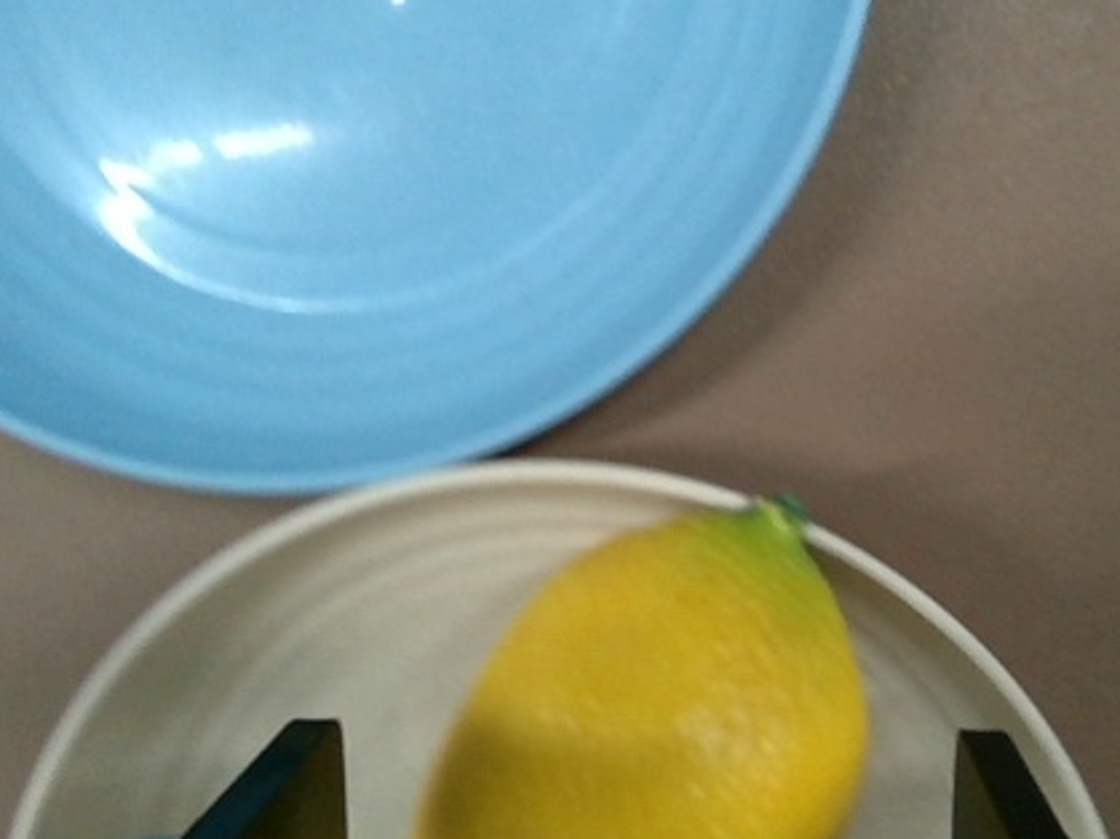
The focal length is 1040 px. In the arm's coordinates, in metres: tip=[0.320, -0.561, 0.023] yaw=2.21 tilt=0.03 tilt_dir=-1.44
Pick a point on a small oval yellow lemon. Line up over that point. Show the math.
Small oval yellow lemon: pixel (648, 792)
Spot straight below the gripper: (651, 779)
Error right in the image ≈ 0.002 m
Error up in the image ≈ 0.013 m
Image right, in the arm's axes = (cos(yaw), sin(yaw)) = (cos(2.21), sin(2.21)) = (-0.597, 0.803)
Image up, in the arm's axes = (-sin(yaw), cos(yaw)) = (-0.803, -0.597)
Move = error right × image right + error up × image up = 0.002 × (-0.597, 0.803) + 0.013 × (-0.803, -0.597) = (-0.012, -0.006) m
Target = tip + move = (0.320, -0.561) + (-0.012, -0.006) = (0.308, -0.567) m
Length of the move = √((-0.012)² + (-0.006)²) = 0.013 m
Lined up before moving (within 0.02 m)? 0.013 < 0.02, so yes
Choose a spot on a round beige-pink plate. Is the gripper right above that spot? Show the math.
Round beige-pink plate: pixel (364, 618)
Spot straight below the gripper: (651, 779)
Error right in the image ≈ -0.050 m
Error up in the image ≈ 0.023 m
Image right, in the arm's axes = (cos(yaw), sin(yaw)) = (cos(2.21), sin(2.21)) = (-0.597, 0.803)
Image up, in the arm's axes = (-sin(yaw), cos(yaw)) = (-0.803, -0.597)
Move = error right × image right + error up × image up = -0.050 × (-0.597, 0.803) + 0.023 × (-0.803, -0.597) = (0.011, -0.054) m
Target = tip + move = (0.320, -0.561) + (0.011, -0.054) = (0.331, -0.615) m
Length of the move = √(0.011² + (-0.054)²) = 0.055 m
Lined up (within 0.02 m)? 0.055 ≥ 0.02, so no
